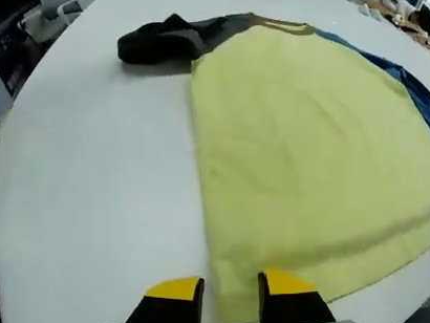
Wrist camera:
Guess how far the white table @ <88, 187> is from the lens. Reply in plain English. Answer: Around 6.0 inches.
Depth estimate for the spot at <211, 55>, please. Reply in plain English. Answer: 9.8 inches or so.
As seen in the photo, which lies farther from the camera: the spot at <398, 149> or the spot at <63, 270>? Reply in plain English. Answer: My answer is the spot at <398, 149>.
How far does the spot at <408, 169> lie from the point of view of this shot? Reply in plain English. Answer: 6.9 inches, roughly.
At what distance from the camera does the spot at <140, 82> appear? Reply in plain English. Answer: The spot at <140, 82> sits about 8.8 inches away.
